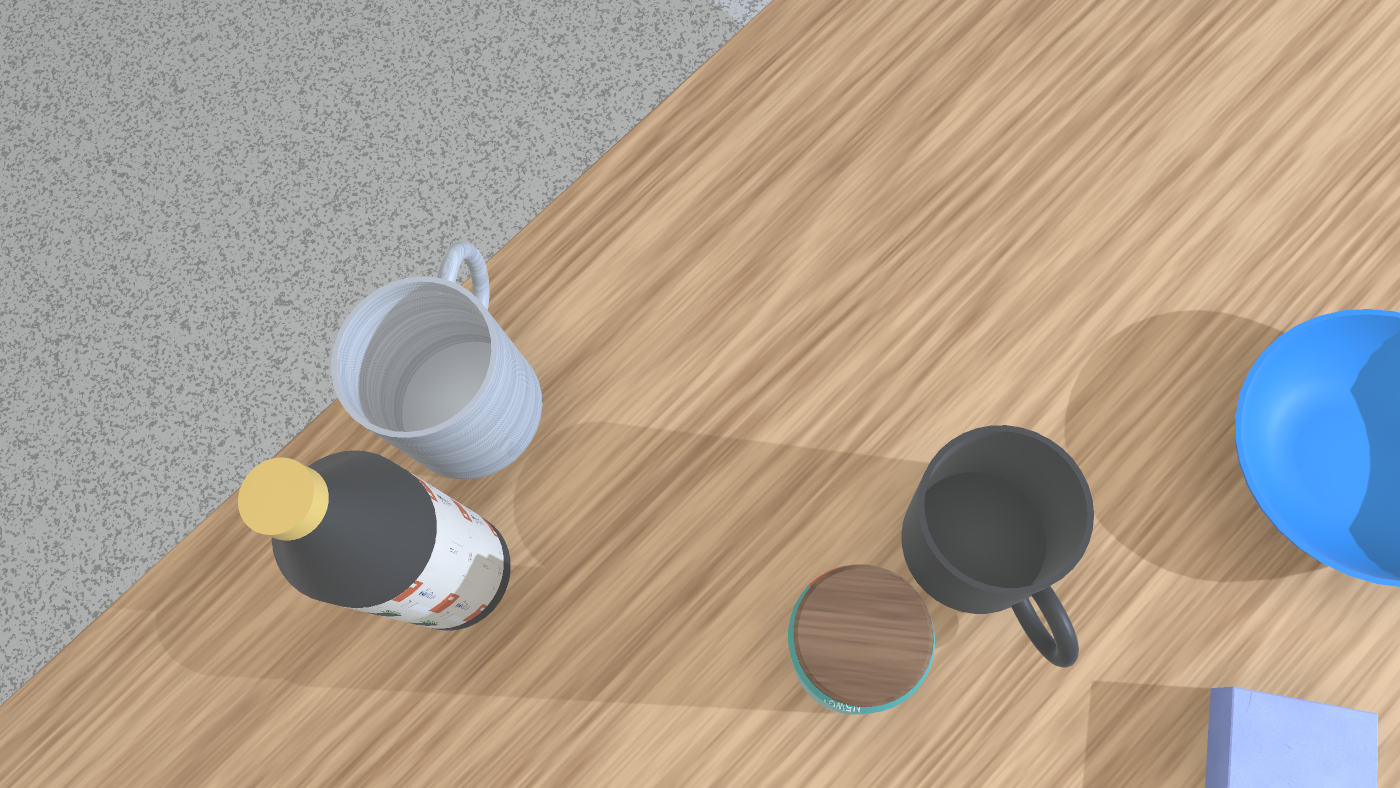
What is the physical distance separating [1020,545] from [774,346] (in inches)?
6.99

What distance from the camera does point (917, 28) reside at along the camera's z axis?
0.676 m

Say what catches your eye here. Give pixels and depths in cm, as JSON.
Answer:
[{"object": "mug", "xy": [436, 370], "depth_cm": 63.4}, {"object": "jar", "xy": [860, 639], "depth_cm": 43.6}]

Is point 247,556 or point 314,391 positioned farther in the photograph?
point 314,391

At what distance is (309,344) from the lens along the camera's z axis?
56.28 inches

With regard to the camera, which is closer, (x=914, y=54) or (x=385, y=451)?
(x=385, y=451)

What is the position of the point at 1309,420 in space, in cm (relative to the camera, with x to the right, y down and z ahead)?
(33.3, 1.4, 57.6)

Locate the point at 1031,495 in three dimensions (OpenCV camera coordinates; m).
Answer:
(0.179, 0.055, 0.571)

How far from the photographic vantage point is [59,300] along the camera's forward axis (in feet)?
4.881

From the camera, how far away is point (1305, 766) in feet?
1.645

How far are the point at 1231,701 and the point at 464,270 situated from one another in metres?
1.138

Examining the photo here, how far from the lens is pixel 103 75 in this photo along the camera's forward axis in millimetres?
1596

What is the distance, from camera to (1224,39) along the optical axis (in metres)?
0.653

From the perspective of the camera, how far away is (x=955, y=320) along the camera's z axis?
2.022ft

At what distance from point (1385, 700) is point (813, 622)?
1.051 ft

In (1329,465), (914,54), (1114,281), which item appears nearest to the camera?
(1329,465)

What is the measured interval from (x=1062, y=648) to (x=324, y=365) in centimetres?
115.8

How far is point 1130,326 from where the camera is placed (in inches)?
23.82
